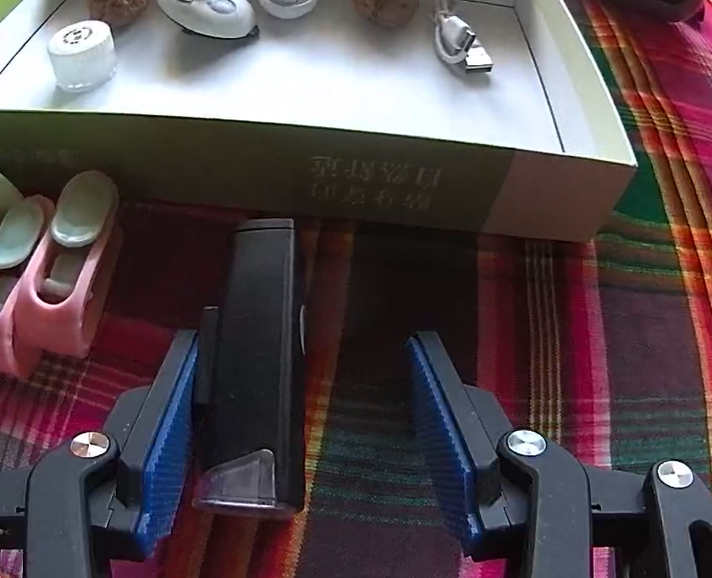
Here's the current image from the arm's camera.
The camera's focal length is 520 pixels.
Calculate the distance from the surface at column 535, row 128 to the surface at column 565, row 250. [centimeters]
I'd say 5.3cm.
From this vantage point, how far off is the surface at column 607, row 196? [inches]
Maybe 5.2in.
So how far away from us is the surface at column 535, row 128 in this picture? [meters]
It's roughly 0.178m from the lens.
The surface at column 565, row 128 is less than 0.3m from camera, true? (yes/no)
Yes
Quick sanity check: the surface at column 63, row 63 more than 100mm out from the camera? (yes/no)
Yes
